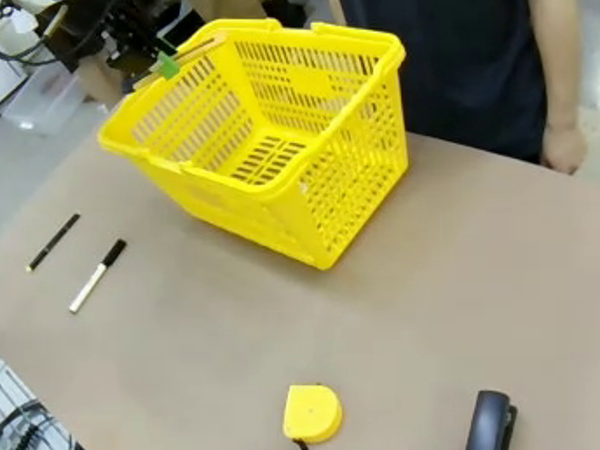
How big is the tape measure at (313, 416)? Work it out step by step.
Physical span ≈ 6.3 cm
Opposite edges: (313, 384), (313, 443)
Span in the image = 443 − 384 = 59 px
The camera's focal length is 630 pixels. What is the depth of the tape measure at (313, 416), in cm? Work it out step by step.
Distance from the camera = focal length × physical span ÷ span in the image = 630 × 6.3 ÷ 59 = 67.3 cm
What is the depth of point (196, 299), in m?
0.827
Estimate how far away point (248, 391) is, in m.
0.716
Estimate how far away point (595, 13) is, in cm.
217.2
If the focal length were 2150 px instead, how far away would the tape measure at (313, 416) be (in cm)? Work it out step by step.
Distance from the camera = focal length × physical span ÷ span in the image = 2150 × 6.3 ÷ 59 = 229.6 cm
